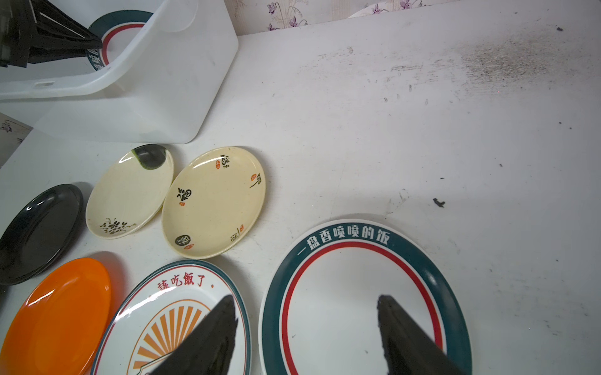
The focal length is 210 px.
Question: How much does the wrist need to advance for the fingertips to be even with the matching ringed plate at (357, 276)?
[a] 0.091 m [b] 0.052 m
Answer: [a]

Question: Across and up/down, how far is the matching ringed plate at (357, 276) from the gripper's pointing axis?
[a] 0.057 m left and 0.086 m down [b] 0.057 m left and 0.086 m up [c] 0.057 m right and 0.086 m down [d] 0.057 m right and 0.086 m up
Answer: [c]

